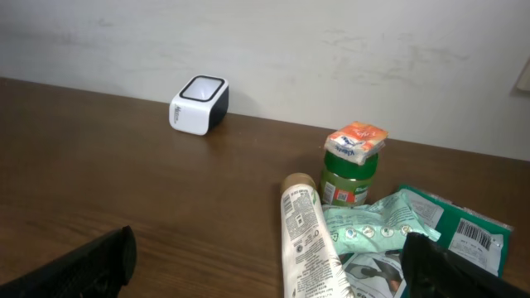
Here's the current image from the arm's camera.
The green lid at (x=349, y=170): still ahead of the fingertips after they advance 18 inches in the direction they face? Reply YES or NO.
NO
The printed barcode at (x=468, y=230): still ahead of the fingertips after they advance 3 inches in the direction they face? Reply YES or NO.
YES
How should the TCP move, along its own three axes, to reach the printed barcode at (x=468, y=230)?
Shift 254 millimetres to the right, 159 millimetres down and 188 millimetres forward.
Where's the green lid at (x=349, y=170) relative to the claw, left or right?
Hmm, right.
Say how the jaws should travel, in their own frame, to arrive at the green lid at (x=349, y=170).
Using the gripper's own axes, the move from the fingertips to the green lid at (x=349, y=170) is 104 millimetres to the right, 89 millimetres down and 216 millimetres forward.
